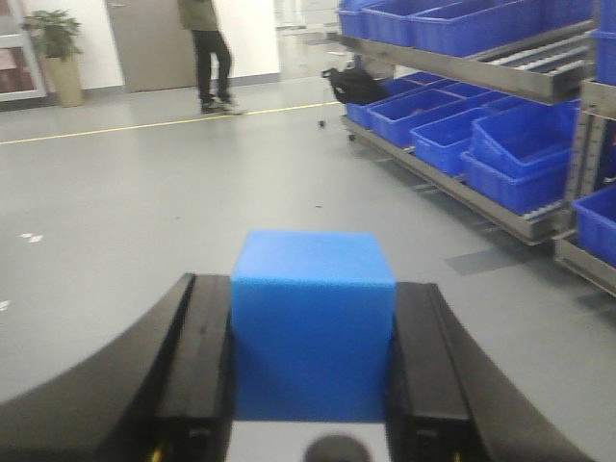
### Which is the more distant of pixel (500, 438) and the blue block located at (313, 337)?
blue block located at (313, 337)

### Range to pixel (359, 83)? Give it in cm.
290.5

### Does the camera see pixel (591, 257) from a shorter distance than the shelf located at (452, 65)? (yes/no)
yes

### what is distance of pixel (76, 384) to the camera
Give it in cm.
7.5

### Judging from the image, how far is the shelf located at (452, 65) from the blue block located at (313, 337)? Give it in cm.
193.7

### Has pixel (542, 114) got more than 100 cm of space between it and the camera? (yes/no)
yes

